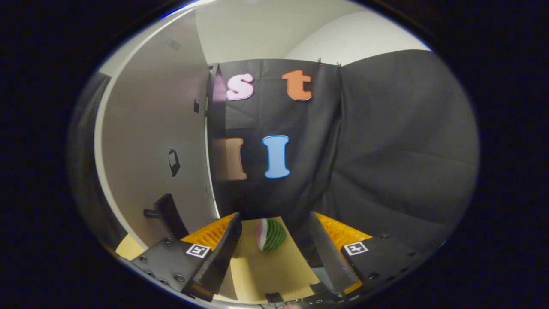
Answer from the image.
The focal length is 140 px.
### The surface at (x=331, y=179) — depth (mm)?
1069 millimetres

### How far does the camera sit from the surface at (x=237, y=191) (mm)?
1110 millimetres

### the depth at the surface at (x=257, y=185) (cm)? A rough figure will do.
111 centimetres

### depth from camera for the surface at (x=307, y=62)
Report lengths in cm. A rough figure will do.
92 centimetres

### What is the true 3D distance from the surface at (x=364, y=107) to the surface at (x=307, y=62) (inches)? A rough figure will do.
27 inches

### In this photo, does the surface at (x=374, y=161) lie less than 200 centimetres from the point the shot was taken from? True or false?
True

